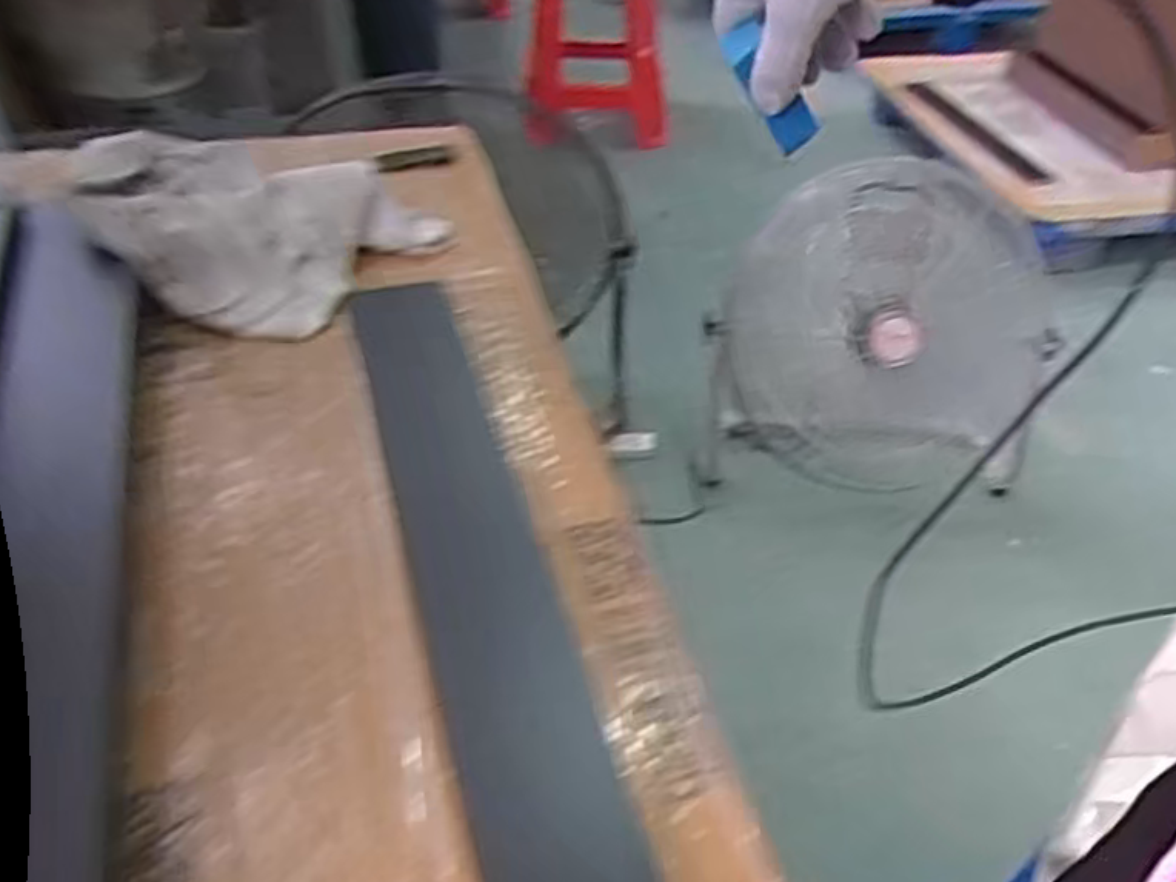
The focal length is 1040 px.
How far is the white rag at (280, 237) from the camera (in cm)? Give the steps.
Endpoints: (67, 178), (450, 237)
Real size ~ 23.2 cm
Size in pixels = sqrt((450 - 67)**2 + (237 - 178)**2) = 388 px
Depth = focal length * real size / size in pixels = 1040 * 23.2 / 388 = 62.2 cm
